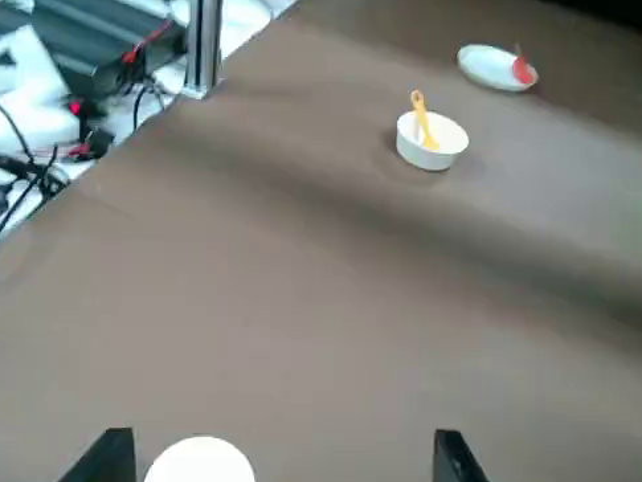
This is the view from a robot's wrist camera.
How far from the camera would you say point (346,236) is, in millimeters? 695 mm
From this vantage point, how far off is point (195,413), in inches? 19 in
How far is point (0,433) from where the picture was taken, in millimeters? 427 mm
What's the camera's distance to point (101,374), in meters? 0.48 m
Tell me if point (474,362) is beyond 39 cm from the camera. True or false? true
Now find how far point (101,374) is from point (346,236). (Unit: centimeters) 35 cm
